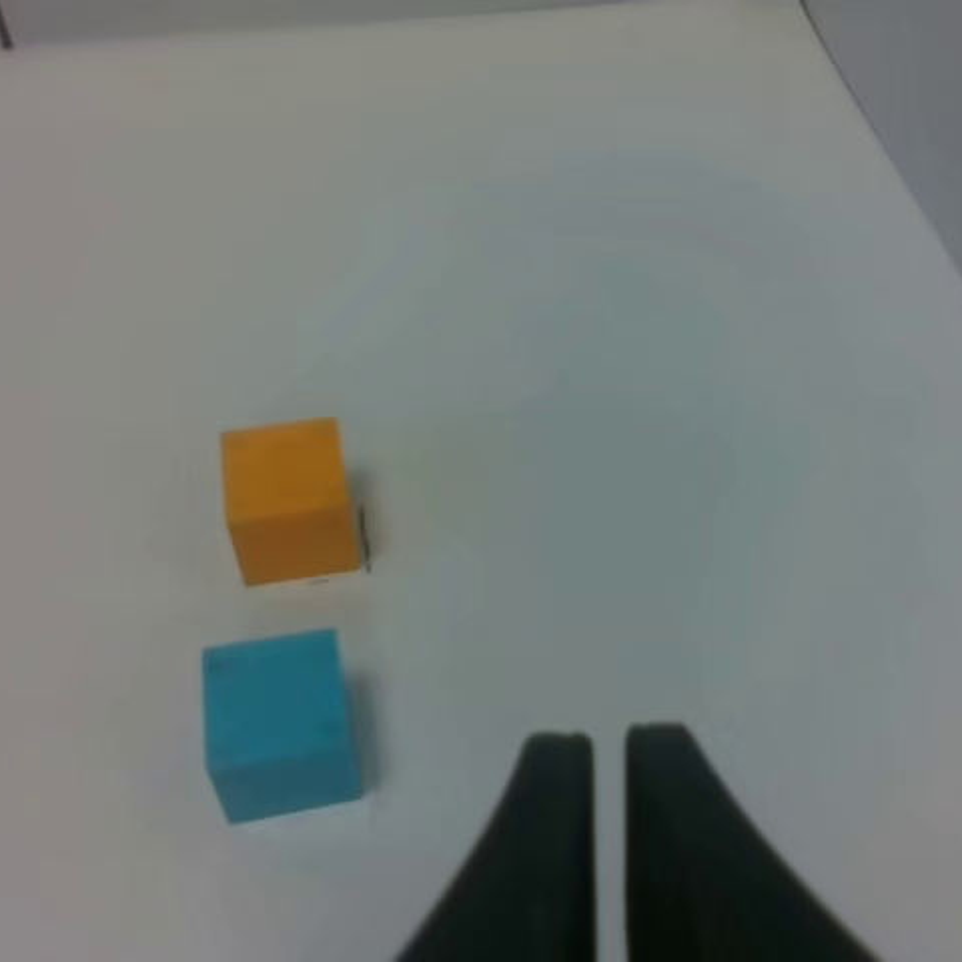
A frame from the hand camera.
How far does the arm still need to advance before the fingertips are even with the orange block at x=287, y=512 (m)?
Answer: 0.278
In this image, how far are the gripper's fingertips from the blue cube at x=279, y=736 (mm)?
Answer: 258
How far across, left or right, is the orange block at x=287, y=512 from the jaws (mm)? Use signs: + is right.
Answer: -85
